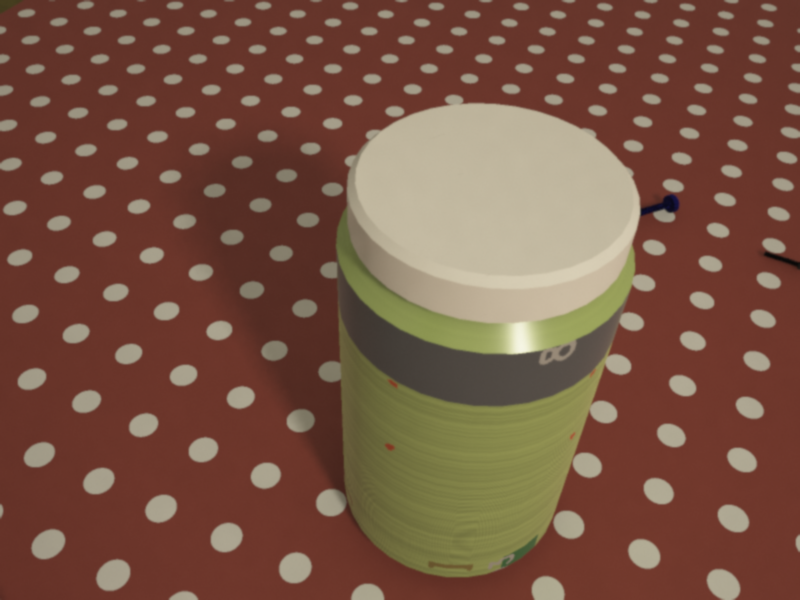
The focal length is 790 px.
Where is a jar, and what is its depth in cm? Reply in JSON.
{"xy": [475, 326], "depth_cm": 18.2}
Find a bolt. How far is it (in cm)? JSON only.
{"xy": [665, 204], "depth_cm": 40.7}
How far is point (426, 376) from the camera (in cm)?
19.3
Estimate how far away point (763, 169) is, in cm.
44.2
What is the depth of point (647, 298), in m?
0.368
